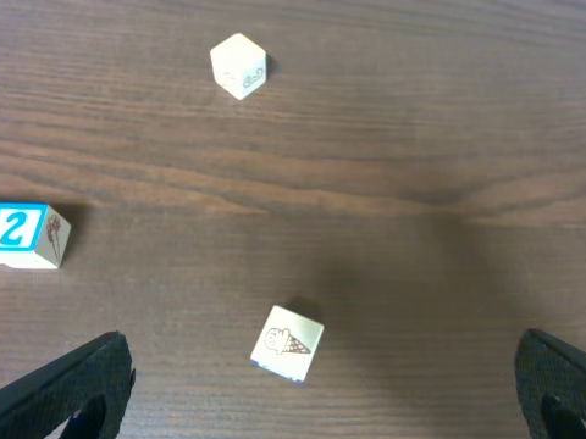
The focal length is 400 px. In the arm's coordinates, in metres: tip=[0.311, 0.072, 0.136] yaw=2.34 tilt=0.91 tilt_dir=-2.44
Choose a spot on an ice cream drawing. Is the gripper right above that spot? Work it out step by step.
Ice cream drawing: pixel (281, 342)
Where the gripper would land: (296, 397)
Gap right in the picture: about -0.010 m
Gap up in the picture: about 0.025 m
Picture right, in the arm's axes = (cos(yaw), sin(yaw)) = (cos(2.34), sin(2.34)) = (-0.696, 0.718)
Picture up, in the arm's axes = (-sin(yaw), cos(yaw)) = (-0.718, -0.696)
Move = gap right * picture right + gap up * picture up = -0.010 * (-0.696, 0.718) + 0.025 * (-0.718, -0.696) = (-0.011, -0.025) m
New position = tip + move = (0.311, 0.072) + (-0.011, -0.025) = (0.300, 0.047) m
Length of the move = sqrt((-0.011)^2 + (-0.025)^2) = 0.027 m
Lined up (within 0.02 m)? 0.027 >= 0.02, so no
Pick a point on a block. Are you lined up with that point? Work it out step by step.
Block: pixel (238, 56)
Where the gripper would land: (296, 397)
Gap right in the picture: about -0.051 m
Gap up in the picture: about 0.226 m
Picture right, in the arm's axes = (cos(yaw), sin(yaw)) = (cos(2.34), sin(2.34)) = (-0.696, 0.718)
Picture up, in the arm's axes = (-sin(yaw), cos(yaw)) = (-0.718, -0.696)
Move = gap right * picture right + gap up * picture up = -0.051 * (-0.696, 0.718) + 0.226 * (-0.718, -0.696) = (-0.127, -0.194) m
New position = tip + move = (0.311, 0.072) + (-0.127, -0.194) = (0.184, -0.122) m
Length of the move = sqrt((-0.127)^2 + (-0.194)^2) = 0.232 m
Lined up (within 0.02 m)? 0.232 >= 0.02, so no
